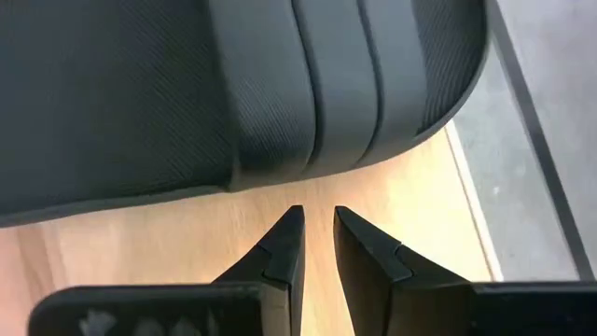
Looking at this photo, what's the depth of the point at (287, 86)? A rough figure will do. 9 centimeters
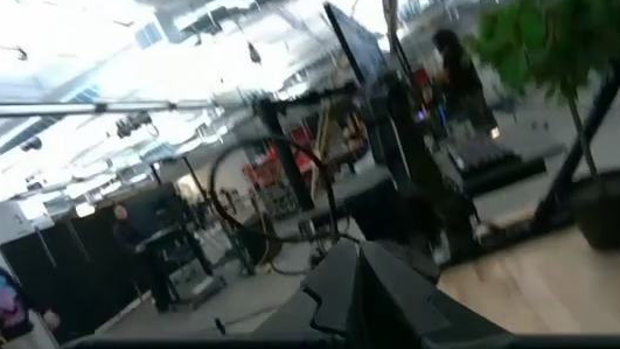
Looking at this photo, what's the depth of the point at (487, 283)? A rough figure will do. 53 centimeters
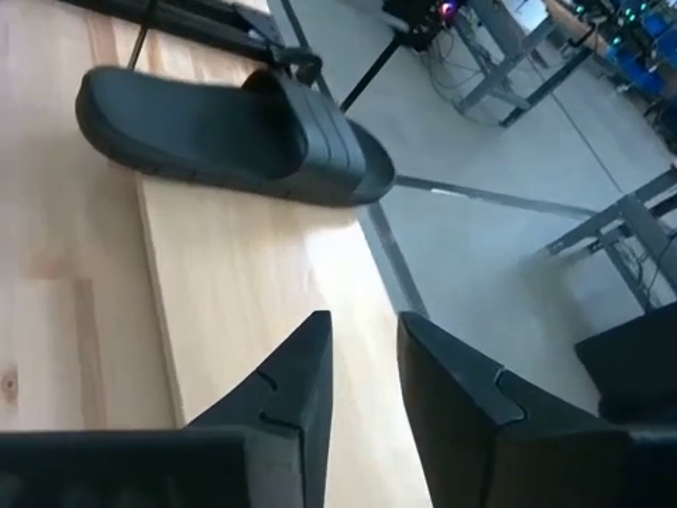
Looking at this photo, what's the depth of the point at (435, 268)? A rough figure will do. 208 centimeters
